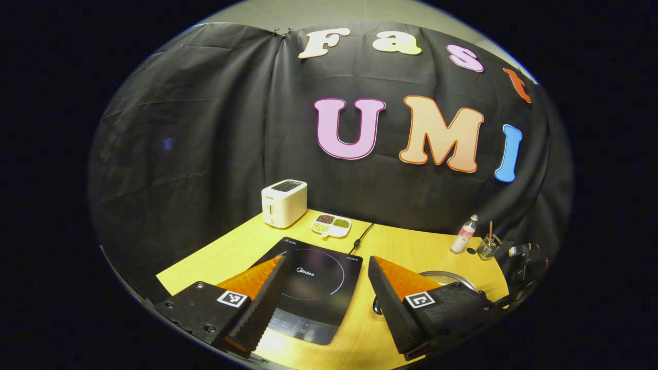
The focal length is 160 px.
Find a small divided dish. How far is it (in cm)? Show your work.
Position in the image: (330, 225)
Edge pixels: (310, 225), (350, 225)
Size in pixels = 350 - 310 = 40 px
True size ≈ 16.5 cm
Depth = focal length * true size / size in pixels = 160 * 16.5 / 40 = 66.0 cm
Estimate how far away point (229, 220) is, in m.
0.776
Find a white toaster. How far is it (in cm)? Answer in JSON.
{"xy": [284, 194], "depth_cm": 56.6}
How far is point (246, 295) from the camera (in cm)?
7.2
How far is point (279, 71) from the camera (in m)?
0.632
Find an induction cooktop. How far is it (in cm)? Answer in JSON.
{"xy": [318, 291], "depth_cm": 30.3}
